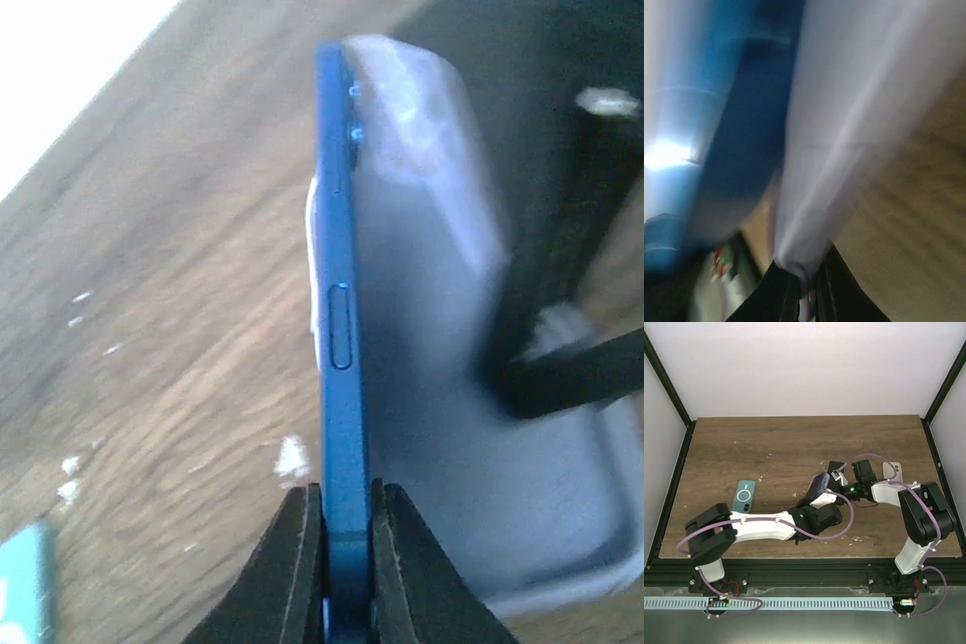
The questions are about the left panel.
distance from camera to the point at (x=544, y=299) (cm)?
About 10.2 centimeters.
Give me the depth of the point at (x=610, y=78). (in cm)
About 7.1 centimeters.
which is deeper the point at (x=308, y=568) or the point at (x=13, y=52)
The point at (x=13, y=52).
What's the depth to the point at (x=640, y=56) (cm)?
About 6.6 centimeters.
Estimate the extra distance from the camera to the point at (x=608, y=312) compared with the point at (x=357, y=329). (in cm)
About 8.2 centimeters.
